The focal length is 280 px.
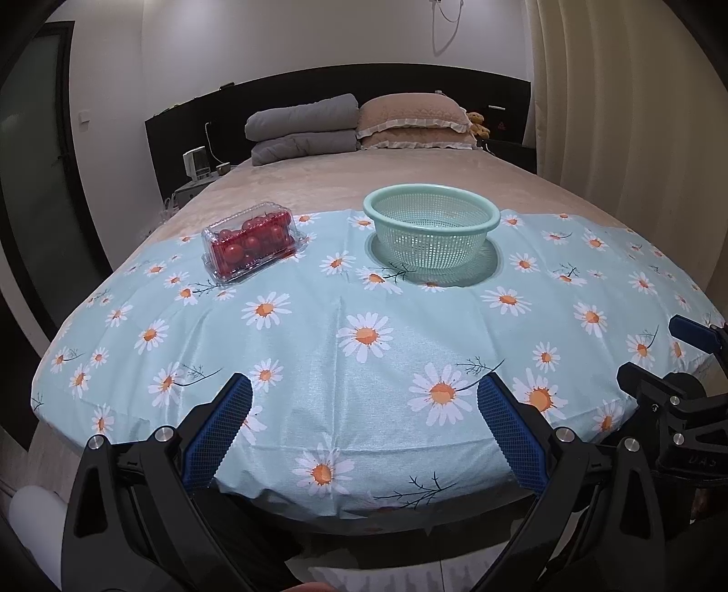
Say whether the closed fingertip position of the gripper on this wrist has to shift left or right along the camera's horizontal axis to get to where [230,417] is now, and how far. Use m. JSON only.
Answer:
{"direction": "left", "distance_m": 0.049}

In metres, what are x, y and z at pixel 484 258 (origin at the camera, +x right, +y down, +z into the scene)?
(0.192, -0.061, 0.416)

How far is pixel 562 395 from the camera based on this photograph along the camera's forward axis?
22.3cm

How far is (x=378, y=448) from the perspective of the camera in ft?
0.706

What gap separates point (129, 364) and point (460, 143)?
1.679 meters

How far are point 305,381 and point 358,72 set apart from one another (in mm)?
1957

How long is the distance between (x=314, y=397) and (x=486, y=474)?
17.4 cm

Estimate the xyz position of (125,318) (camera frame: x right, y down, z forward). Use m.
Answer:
(-0.389, 0.035, 0.335)

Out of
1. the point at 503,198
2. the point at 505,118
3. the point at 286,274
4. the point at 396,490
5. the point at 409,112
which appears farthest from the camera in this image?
the point at 505,118

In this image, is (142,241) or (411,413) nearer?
(411,413)

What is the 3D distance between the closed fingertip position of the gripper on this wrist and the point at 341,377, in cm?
14.0

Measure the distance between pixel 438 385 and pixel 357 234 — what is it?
30.8cm

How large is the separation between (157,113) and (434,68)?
2136mm

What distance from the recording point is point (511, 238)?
1.497 ft

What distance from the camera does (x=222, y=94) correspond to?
142.2 cm

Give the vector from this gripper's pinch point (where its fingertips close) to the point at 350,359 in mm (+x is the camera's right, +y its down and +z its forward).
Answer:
(-13, 27, 145)

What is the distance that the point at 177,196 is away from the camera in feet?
4.807

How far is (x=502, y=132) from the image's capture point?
1.646 m

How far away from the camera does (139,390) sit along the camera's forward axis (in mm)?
240

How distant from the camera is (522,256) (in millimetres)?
418

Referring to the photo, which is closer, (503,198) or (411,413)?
(411,413)

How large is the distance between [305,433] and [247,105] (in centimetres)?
207.7

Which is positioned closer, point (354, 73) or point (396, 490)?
point (396, 490)

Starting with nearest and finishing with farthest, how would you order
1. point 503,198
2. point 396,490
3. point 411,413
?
1. point 396,490
2. point 411,413
3. point 503,198

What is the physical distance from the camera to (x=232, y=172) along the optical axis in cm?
125.5

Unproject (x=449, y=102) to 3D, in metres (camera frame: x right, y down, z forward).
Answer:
(0.510, -1.159, 1.332)

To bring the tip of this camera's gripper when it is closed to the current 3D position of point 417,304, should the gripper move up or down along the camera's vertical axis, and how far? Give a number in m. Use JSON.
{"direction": "up", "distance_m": 0.025}
